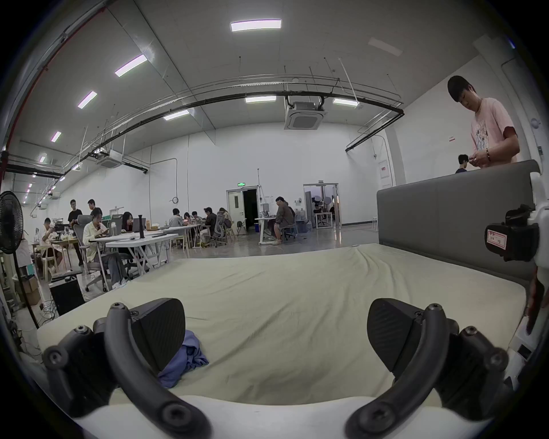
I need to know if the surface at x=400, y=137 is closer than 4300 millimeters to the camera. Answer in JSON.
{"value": false}
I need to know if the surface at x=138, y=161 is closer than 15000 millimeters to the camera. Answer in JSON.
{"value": true}
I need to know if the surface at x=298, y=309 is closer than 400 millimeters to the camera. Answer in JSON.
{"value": false}
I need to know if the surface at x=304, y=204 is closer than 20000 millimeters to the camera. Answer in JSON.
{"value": true}
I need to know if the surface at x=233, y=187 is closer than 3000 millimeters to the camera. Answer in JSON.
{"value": false}
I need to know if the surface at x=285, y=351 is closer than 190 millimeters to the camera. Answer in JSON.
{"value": false}
